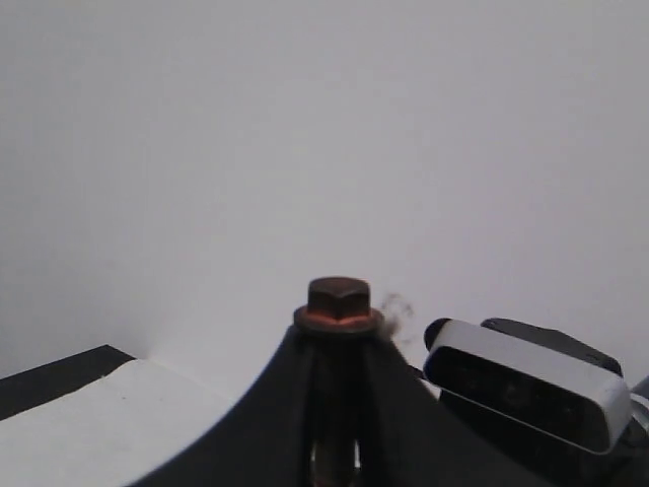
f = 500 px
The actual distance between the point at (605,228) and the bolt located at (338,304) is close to 23.1 inches.
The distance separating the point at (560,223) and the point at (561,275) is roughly 2.5 inches.
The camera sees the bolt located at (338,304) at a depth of 4.1 inches.
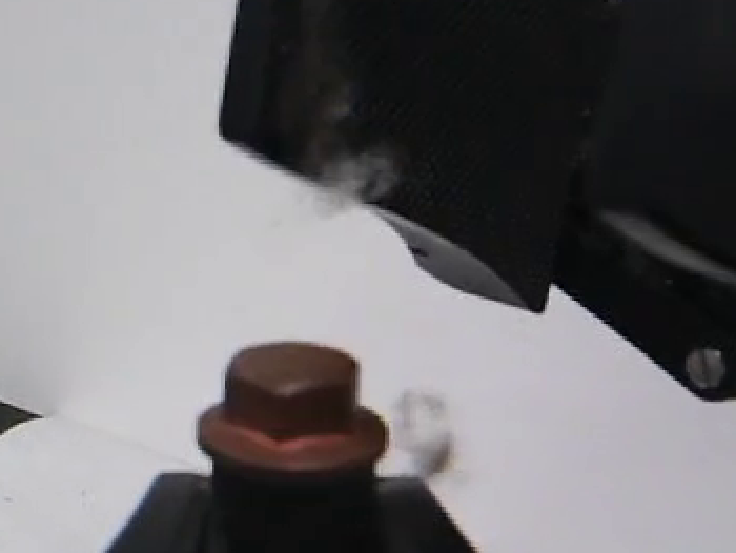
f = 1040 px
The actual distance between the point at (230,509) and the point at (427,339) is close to 23.3 inches.
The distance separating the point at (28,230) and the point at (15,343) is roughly 4.1 inches.
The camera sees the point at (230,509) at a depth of 4.2 inches.
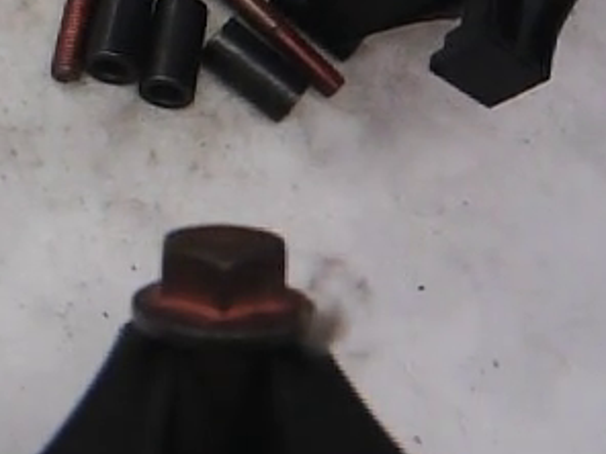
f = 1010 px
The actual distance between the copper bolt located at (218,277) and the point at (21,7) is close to 9.0 inches.
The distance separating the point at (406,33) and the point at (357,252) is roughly 3.5 inches.
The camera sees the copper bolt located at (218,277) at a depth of 4.1 inches.
